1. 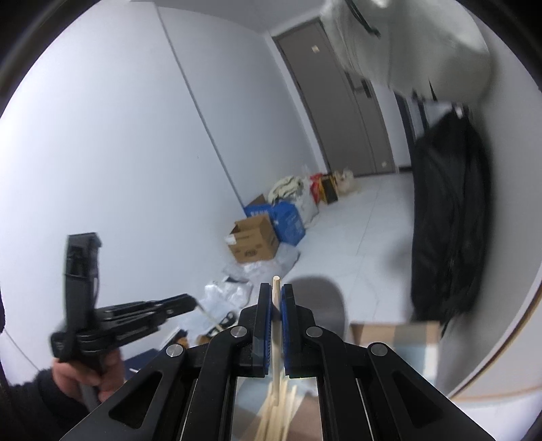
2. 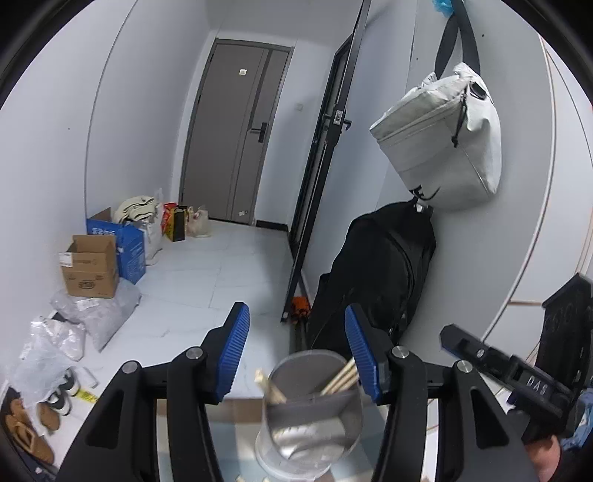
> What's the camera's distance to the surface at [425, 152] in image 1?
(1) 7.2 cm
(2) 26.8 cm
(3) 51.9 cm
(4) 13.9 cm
(2) 26.8 cm
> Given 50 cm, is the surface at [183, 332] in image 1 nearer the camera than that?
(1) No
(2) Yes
(1) No
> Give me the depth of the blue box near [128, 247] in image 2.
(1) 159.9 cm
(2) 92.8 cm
(2) 92.8 cm
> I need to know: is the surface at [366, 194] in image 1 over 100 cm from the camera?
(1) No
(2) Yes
(2) Yes
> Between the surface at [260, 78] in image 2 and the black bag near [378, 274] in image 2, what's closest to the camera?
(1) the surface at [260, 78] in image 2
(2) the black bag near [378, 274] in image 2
(2) the black bag near [378, 274] in image 2
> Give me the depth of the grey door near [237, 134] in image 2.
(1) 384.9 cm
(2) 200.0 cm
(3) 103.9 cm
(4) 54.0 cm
(2) 200.0 cm
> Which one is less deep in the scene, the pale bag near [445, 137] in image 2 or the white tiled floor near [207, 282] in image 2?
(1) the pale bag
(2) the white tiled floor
(1) the pale bag
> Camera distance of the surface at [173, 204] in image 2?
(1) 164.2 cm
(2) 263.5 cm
(1) 164.2 cm
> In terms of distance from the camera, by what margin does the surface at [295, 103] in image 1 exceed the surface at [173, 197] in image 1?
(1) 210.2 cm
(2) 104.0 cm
(2) 104.0 cm
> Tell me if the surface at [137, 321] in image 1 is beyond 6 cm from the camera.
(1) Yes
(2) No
(1) Yes
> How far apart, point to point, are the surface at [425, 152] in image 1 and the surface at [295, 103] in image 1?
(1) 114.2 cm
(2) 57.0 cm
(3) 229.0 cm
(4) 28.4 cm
(3) 229.0 cm
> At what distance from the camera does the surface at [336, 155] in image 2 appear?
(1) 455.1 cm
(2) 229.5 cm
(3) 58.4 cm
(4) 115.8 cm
(4) 115.8 cm
